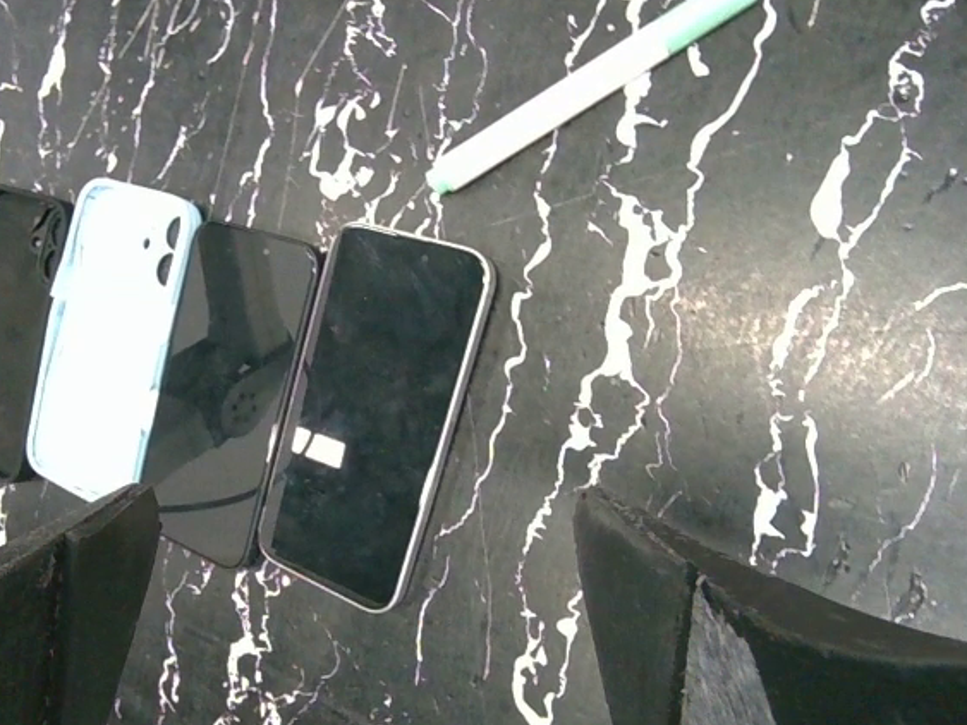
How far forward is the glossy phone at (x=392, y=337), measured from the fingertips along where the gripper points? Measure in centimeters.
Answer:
13 centimeters
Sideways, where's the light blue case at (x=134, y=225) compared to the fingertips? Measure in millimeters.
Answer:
left: 117 millimeters
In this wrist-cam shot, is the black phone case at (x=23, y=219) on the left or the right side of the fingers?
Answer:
left
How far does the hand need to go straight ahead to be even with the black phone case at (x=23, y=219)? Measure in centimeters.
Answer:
25 centimeters
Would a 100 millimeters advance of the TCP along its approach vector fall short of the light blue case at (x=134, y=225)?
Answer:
yes
